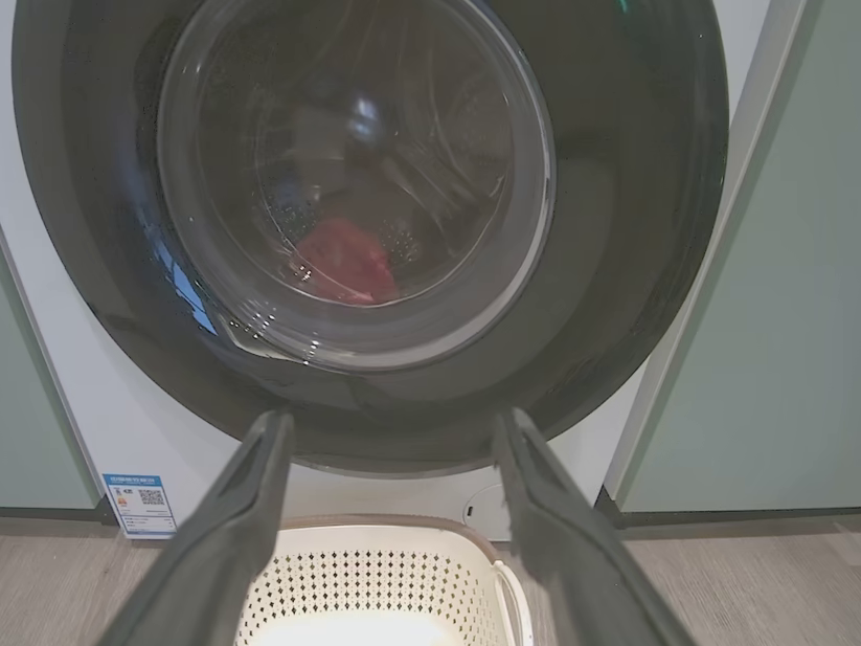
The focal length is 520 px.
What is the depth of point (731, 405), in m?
0.561
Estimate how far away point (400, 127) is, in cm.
40.7
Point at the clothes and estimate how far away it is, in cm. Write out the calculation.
Position in the image: (344, 261)
Opposite edges: (328, 219), (364, 304)
Span in pixels = sqrt((364 - 328)^2 + (304 - 219)^2) = 92 px
Physical span ≈ 8.5 cm
Distance = focal length * physical span / span in pixels = 520 * 8.5 / 92 = 48.0 cm
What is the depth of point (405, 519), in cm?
54.9
